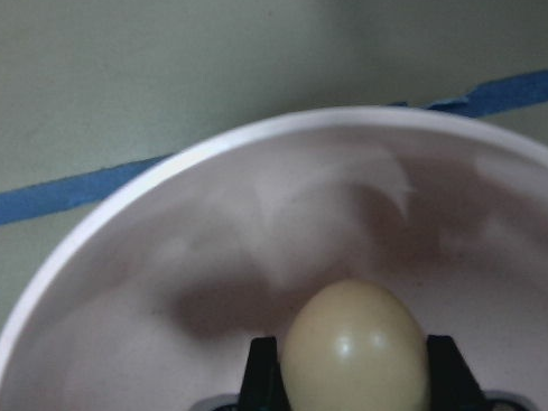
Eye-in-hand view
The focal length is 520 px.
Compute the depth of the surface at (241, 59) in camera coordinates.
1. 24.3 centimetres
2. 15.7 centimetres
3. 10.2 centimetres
2
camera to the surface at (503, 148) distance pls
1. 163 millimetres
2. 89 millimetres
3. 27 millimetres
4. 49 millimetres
2
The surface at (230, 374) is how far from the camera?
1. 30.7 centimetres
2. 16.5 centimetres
2
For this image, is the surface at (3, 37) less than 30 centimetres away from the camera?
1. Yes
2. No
1
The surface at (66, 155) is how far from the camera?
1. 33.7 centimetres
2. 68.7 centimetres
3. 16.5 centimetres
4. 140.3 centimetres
3
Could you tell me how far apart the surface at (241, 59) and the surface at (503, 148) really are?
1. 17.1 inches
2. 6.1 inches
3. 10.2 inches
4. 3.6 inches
4
